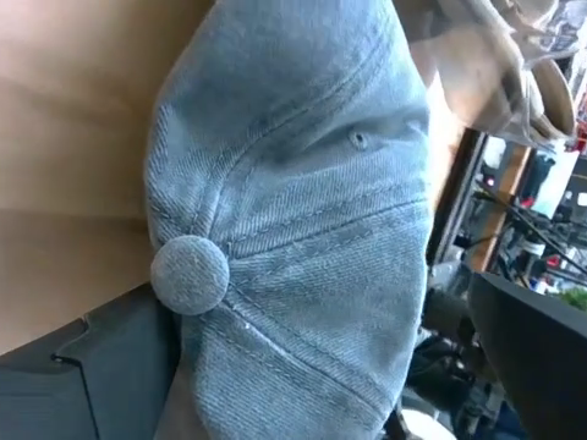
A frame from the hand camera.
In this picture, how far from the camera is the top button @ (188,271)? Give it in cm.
The camera is 8.1 cm from the top button @ (188,271).
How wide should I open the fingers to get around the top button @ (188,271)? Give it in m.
Around 0.016 m, I'd say.
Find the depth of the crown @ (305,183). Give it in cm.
Around 9.7 cm.
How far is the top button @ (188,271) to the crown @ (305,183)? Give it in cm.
About 3.5 cm apart.
